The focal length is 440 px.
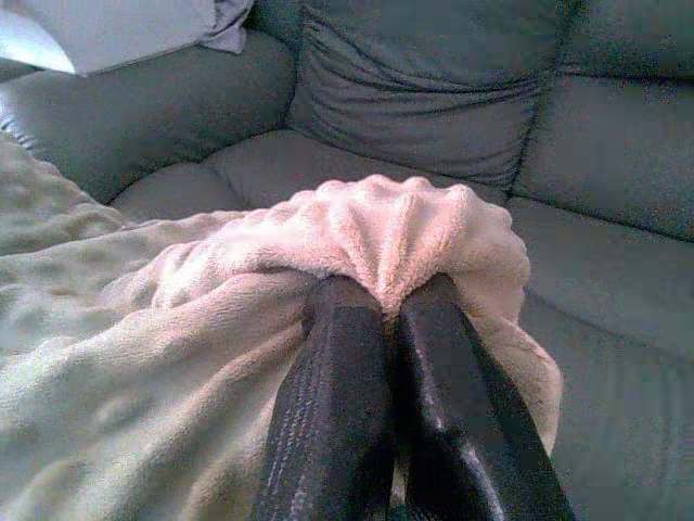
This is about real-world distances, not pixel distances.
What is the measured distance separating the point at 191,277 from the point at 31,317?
5.4 centimetres

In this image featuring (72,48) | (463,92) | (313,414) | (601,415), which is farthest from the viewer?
(463,92)

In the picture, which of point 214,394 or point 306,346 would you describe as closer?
point 306,346

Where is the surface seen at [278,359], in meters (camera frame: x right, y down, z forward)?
(-0.016, 0.025, 0.103)

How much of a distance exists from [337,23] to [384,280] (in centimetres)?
92.9

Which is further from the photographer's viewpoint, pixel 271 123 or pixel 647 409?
pixel 271 123

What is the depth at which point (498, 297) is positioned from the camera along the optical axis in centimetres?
11.1

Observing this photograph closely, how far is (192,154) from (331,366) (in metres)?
0.825

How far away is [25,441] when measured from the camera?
8.9cm

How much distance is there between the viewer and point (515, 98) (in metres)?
0.860

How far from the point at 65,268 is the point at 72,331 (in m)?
0.046

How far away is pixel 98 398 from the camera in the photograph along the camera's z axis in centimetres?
9.5

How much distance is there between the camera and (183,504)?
8.3 centimetres

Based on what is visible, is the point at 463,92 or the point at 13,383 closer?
the point at 13,383

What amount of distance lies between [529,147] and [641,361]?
500mm

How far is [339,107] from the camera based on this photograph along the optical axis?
92.1 cm

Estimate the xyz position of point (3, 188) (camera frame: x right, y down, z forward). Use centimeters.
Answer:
(-14.7, -2.9, 18.7)

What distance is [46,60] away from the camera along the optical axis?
725mm

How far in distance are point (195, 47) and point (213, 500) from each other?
3.202 feet

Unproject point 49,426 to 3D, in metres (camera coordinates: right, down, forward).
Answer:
(-0.062, 0.036, 0.091)

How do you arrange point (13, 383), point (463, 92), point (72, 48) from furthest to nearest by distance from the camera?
point (463, 92) → point (72, 48) → point (13, 383)

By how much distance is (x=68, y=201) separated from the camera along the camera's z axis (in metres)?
0.208

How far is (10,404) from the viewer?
9.1cm
